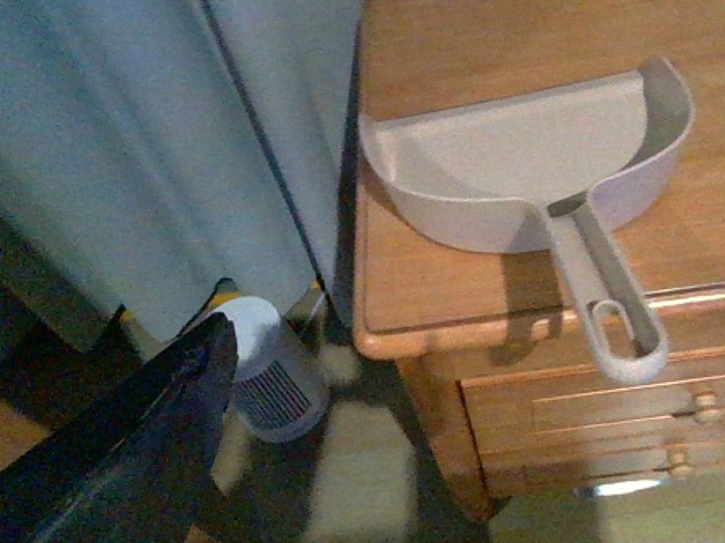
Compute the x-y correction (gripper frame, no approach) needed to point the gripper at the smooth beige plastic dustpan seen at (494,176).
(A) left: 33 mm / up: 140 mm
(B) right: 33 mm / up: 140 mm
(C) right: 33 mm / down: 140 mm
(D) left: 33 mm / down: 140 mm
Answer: (C)
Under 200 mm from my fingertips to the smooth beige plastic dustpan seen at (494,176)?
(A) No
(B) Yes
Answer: (A)
